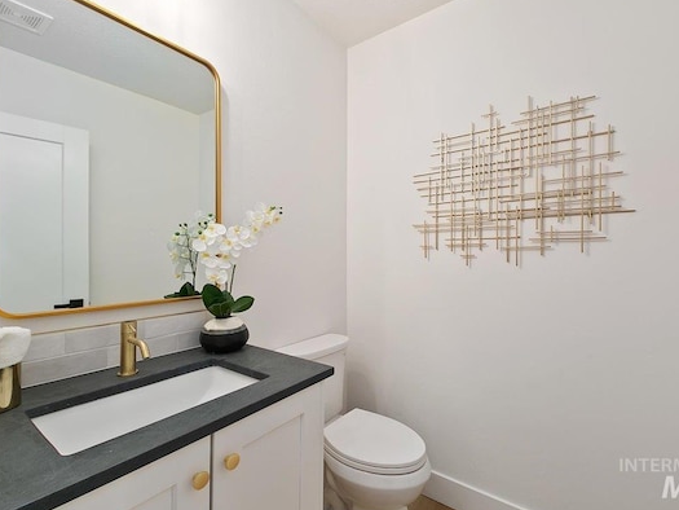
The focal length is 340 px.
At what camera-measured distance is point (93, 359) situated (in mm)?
1105

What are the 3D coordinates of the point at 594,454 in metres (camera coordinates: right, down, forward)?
(1.02, 0.79, 1.28)

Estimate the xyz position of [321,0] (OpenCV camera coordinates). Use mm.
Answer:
(-79, -1249, 1725)

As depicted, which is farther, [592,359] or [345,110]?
[345,110]

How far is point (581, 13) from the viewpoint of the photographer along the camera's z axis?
1321 mm

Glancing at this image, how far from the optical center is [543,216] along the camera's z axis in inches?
54.9

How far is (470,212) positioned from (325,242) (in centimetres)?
79

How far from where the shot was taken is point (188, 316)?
52.4 inches

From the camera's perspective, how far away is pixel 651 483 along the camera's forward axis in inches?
46.0

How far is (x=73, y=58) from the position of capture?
3.63 ft

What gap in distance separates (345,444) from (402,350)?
24.1 inches

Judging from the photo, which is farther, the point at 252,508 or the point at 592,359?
the point at 592,359

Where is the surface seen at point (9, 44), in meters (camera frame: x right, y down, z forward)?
(-0.88, -0.56, 1.00)

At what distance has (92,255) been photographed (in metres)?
1.13

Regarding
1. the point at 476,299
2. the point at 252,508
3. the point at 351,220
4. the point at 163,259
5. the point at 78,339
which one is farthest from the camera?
the point at 351,220

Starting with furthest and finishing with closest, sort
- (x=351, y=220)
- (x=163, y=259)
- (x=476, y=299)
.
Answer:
(x=351, y=220)
(x=476, y=299)
(x=163, y=259)

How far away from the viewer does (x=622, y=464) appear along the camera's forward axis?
1218 millimetres

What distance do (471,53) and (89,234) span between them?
1.73m

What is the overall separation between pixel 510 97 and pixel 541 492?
5.66ft

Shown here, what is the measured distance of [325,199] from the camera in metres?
1.94

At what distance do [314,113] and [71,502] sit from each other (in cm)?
177

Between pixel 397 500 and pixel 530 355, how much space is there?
800 millimetres
